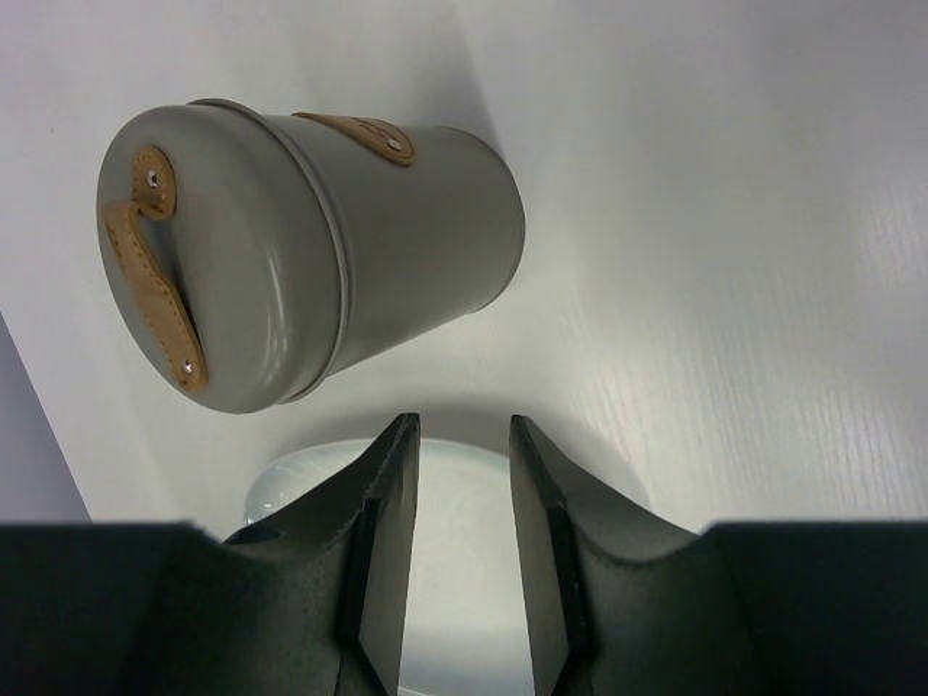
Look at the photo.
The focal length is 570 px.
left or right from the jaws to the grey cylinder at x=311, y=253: left
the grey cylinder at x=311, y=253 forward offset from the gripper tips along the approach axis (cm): 5.2
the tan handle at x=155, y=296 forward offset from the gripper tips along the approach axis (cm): 5.3
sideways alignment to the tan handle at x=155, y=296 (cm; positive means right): -10.1
